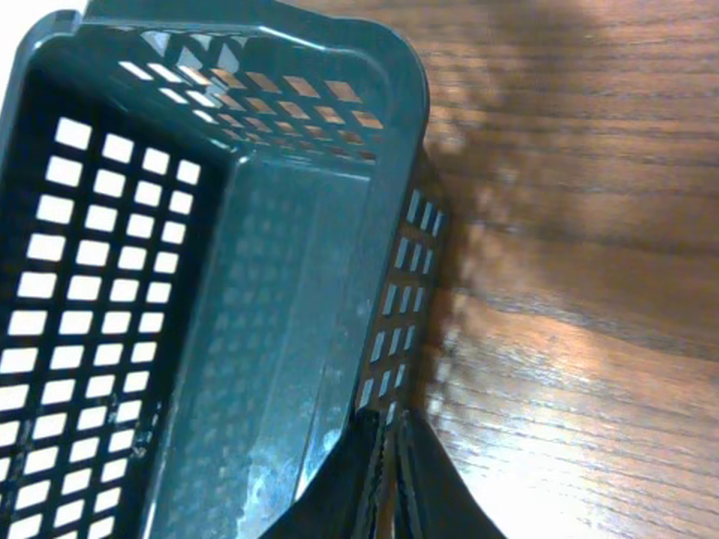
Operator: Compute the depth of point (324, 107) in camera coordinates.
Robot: 141 mm.
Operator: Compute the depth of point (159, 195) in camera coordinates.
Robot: 198 mm.
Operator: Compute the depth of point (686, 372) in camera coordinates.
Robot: 139 mm.
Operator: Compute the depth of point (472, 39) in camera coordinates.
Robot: 176 mm.
